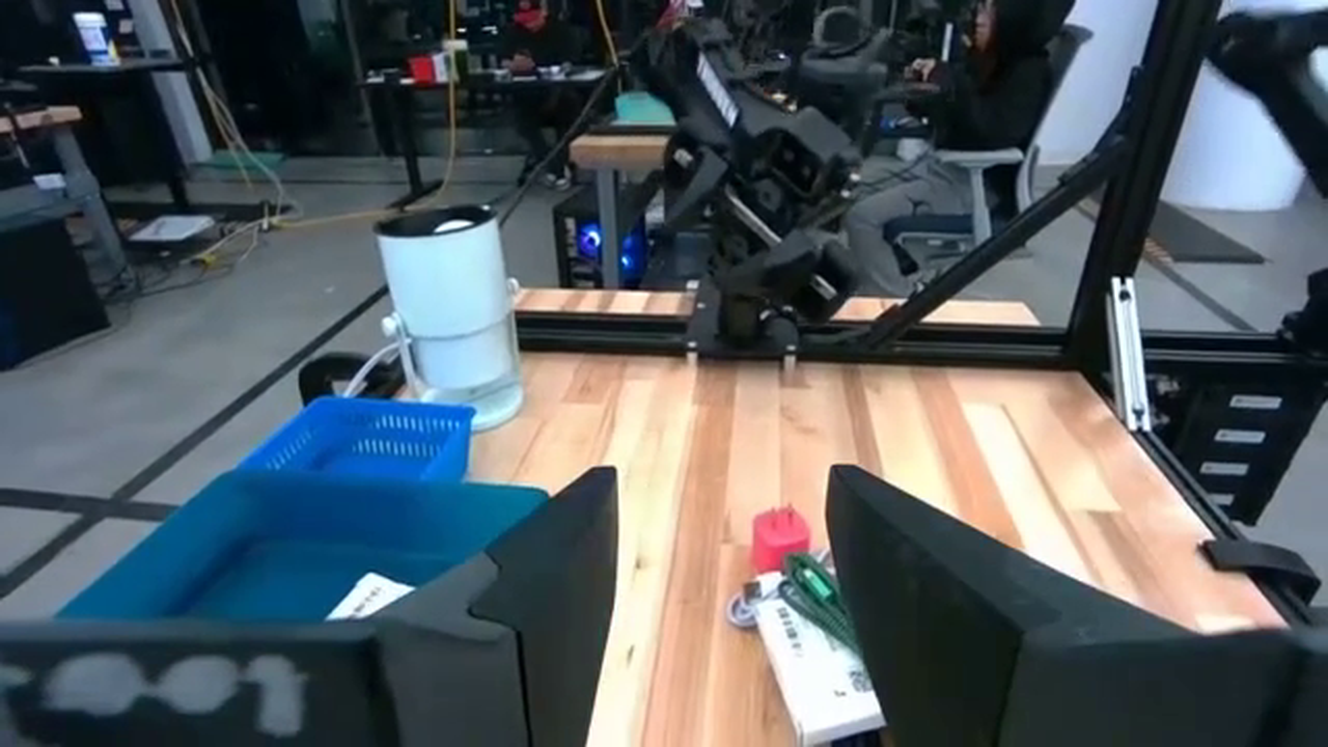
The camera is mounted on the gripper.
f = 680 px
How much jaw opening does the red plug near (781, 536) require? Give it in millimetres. About 36 millimetres.
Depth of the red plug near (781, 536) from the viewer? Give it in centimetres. About 45.4 centimetres.
